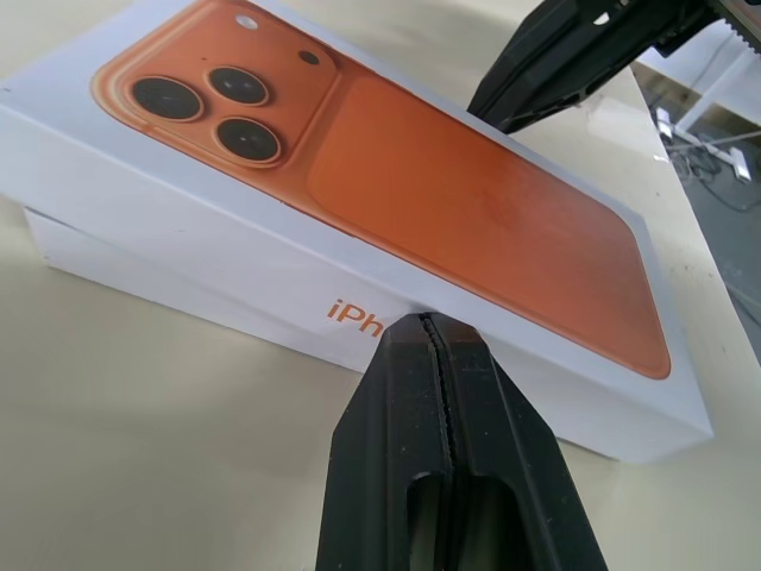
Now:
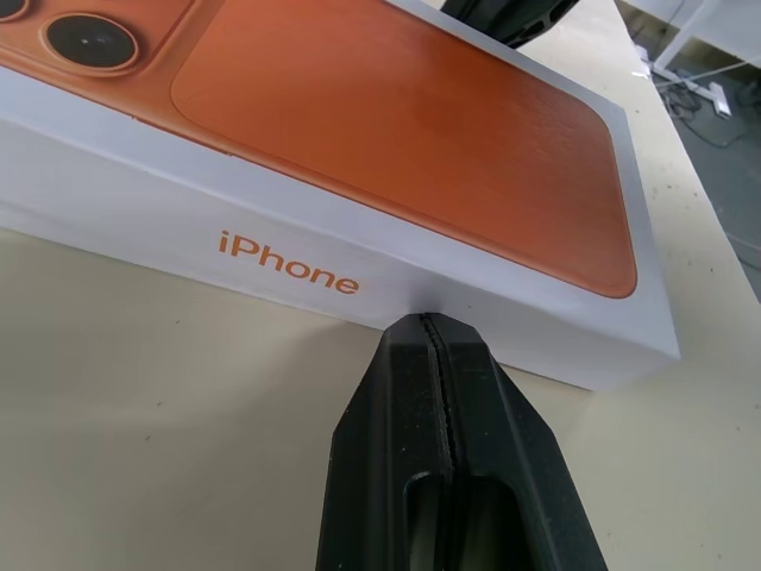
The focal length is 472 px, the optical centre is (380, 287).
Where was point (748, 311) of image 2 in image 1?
[759, 393]
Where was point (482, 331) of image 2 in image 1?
hidden
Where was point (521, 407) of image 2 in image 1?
on the gripper
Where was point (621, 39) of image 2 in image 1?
[644, 121]
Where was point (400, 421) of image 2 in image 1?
on the gripper
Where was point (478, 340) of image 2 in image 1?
on the gripper
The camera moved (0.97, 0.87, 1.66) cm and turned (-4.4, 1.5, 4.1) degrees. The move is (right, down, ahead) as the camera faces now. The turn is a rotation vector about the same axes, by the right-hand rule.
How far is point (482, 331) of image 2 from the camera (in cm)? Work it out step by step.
Same point in image 1: hidden, so can't triangulate
Depth ≈ 10.4 cm
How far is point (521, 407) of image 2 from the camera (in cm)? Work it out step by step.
Same point in image 1: it moves with the camera, so can't triangulate
Depth ≈ 6.7 cm
